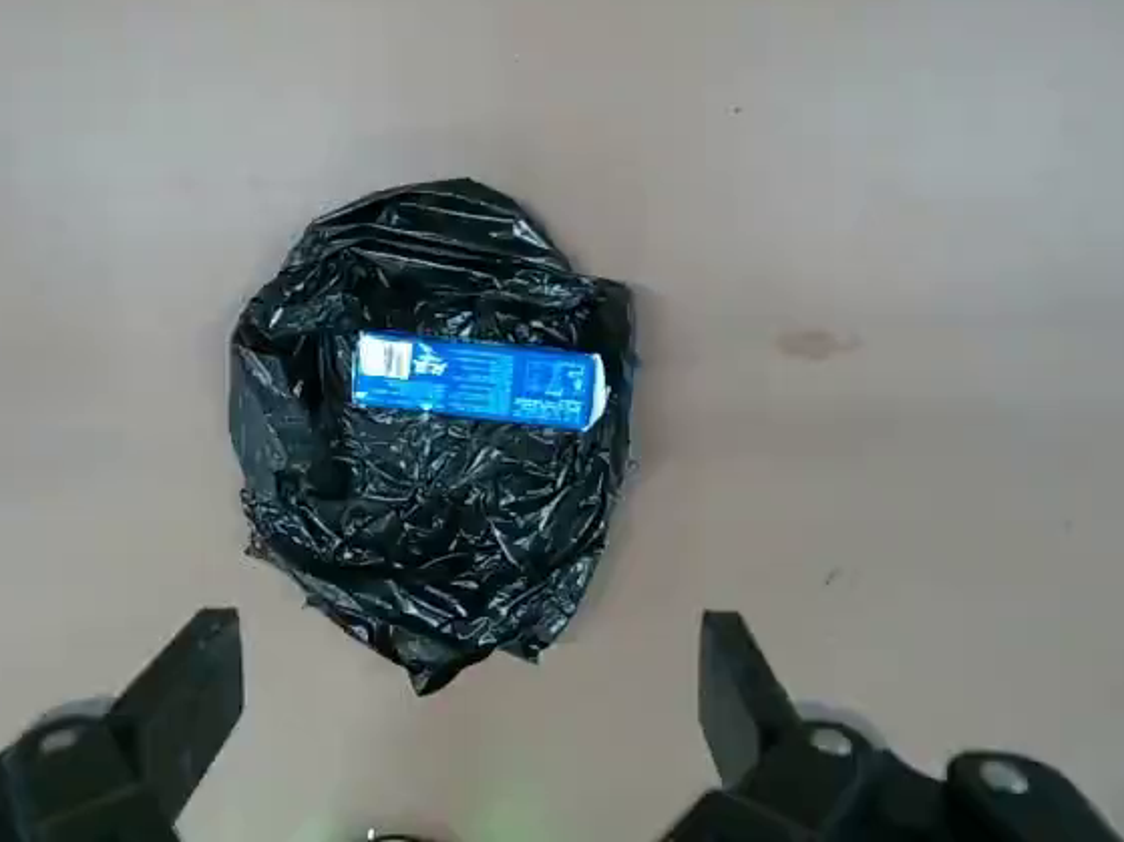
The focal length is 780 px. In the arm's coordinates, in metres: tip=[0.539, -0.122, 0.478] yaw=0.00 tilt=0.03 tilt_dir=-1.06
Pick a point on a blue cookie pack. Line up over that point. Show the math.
Blue cookie pack: pixel (479, 380)
Going straight down, the gripper lands at: (505, 351)
Gap right in the picture ~ -0.019 m
Gap up in the picture ~ -0.021 m
Picture right, in the arm's axes = (cos(yaw), sin(yaw)) = (cos(0.00), sin(0.00)) = (1.000, 0.000)
Picture up, in the arm's axes = (-sin(yaw), cos(yaw)) = (0.000, 1.000)
Move = gap right * picture right + gap up * picture up = -0.019 * (1.000, 0.000) + (-0.021) * (0.000, 1.000) = (-0.019, -0.021) m
Goal = tip + move = (0.539, -0.122) + (-0.019, -0.021) = (0.520, -0.143) m
Length of the move = sqrt((-0.019)**2 + (-0.021)**2) = 0.028 m
Lined up already (within 0.02 m)? 0.028 >= 0.02, so no
